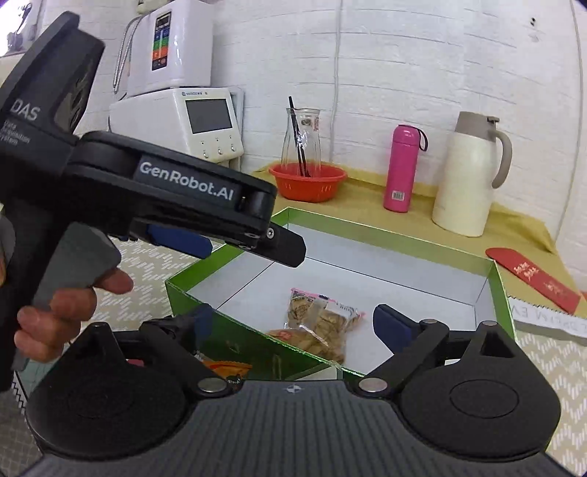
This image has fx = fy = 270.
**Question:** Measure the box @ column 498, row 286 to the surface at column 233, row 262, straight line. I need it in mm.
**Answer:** 285

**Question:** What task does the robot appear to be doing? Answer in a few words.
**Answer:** Picking up or packing snacks

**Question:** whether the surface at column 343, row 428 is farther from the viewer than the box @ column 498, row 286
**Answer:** no

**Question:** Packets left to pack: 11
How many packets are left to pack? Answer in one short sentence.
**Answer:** There are 11 packets left to pack.

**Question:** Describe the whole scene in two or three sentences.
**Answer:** A black gripper reaches toward an open bin with a white inside and green edges, which holds a clear packet of brown food. A hand is visible at the left, and some other items sit in front of the bin, partly hidden by the gripper. Behind it, a pink bottle, a pale jug and a glass container in a red bowl stand near a white brick wall.

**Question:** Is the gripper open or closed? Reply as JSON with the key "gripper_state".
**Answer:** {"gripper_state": "open"}

